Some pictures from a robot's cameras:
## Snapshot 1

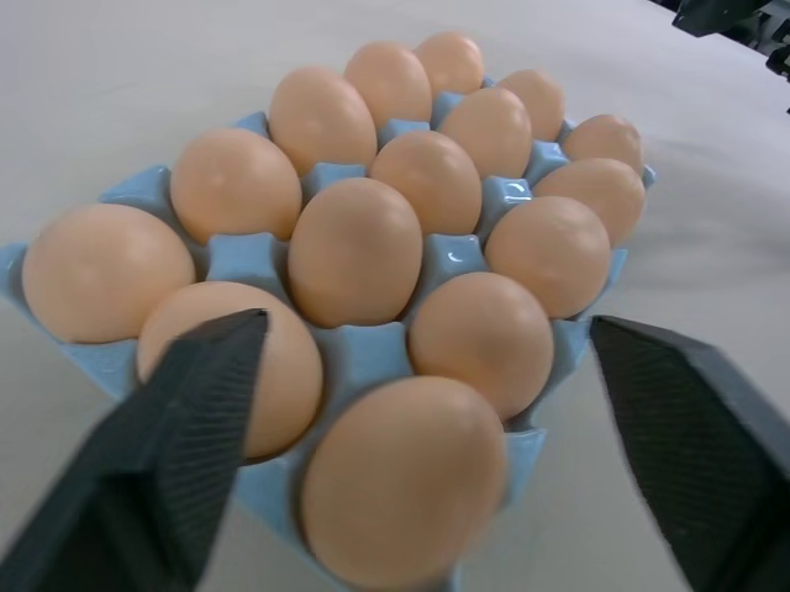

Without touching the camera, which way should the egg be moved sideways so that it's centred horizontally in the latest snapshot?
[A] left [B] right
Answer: B
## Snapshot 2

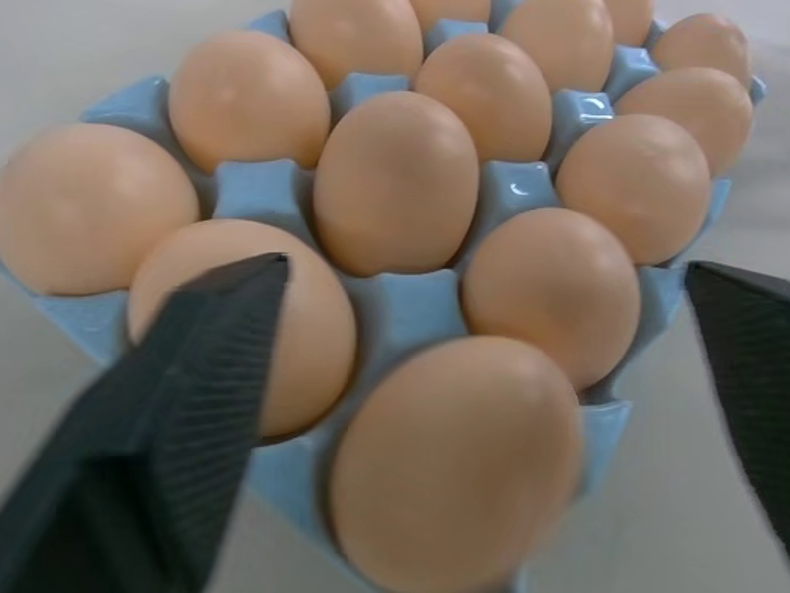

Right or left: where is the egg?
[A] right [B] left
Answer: B
